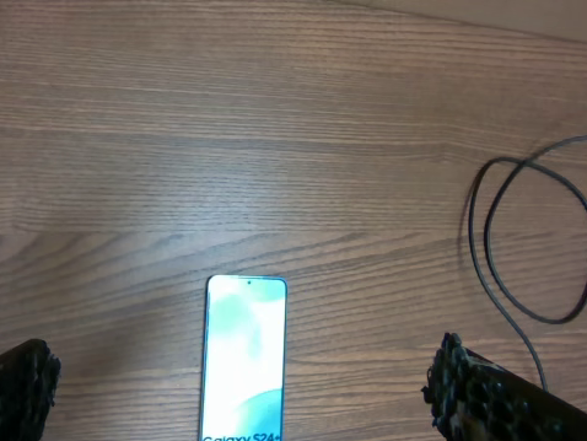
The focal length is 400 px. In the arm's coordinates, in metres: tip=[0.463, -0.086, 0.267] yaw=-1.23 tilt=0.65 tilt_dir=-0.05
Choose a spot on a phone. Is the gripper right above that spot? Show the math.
Phone: at (246, 299)
Spot straight below the gripper: (161, 298)
Gap right in the picture ~ 0.075 m
Gap up in the picture ~ 0.000 m
Picture right, in the arm's axes = (cos(yaw), sin(yaw)) = (cos(-1.23), sin(-1.23)) = (0.334, -0.942)
Picture up, in the arm's axes = (-sin(yaw), cos(yaw)) = (0.942, 0.334)
Move = gap right * picture right + gap up * picture up = 0.075 * (0.334, -0.942) + 0.000 * (0.942, 0.334) = (0.025, -0.071) m
New position = tip + move = (0.463, -0.086) + (0.025, -0.071) = (0.488, -0.157) m
Distance to move = sqrt(0.025**2 + (-0.071)**2) = 0.075 m
Lined up (within 0.02 m)? 0.075 >= 0.02, so no
